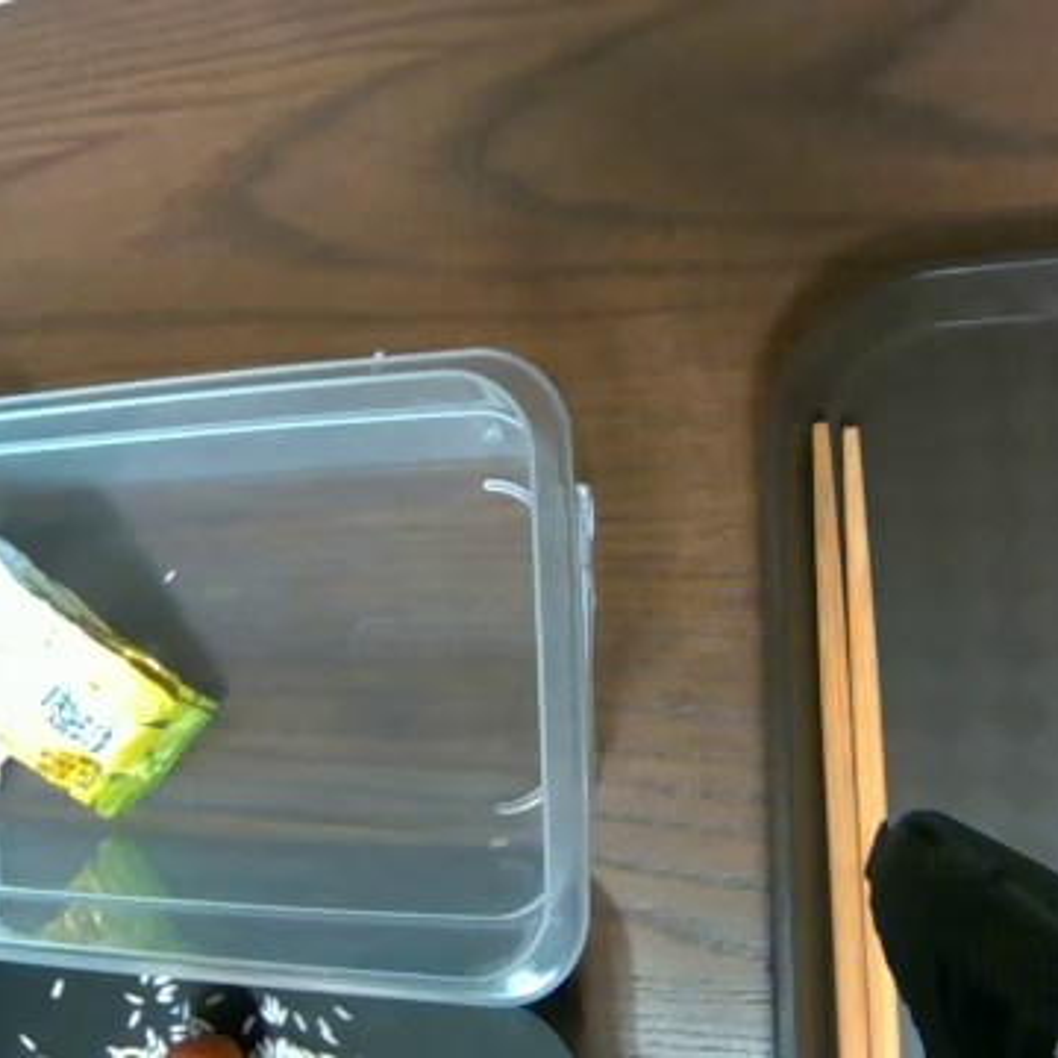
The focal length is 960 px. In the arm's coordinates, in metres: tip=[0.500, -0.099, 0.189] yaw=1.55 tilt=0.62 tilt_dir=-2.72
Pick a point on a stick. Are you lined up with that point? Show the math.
Stick: at (865, 662)
Where the gripper would land if lowered straight down: (558, 750)
Error right in the image ≈ 0.069 m
Error up in the image ≈ 0.015 m
Image right, in the arm's axes = (cos(yaw), sin(yaw)) = (cos(1.55), sin(1.55)) = (0.021, 1.000)
Image up, in the arm's axes = (-sin(yaw), cos(yaw)) = (-1.000, 0.021)
Move = error right × image right + error up × image up = 0.069 × (0.021, 1.000) + 0.015 × (-1.000, 0.021) = (-0.014, 0.069) m
Goal = tip + move = (0.500, -0.099) + (-0.014, 0.069) = (0.486, -0.030) m
Distance to move = √((-0.014)² + 0.069²) = 0.070 m
Lined up (within 0.02 m)? 0.070 ≥ 0.02, so no
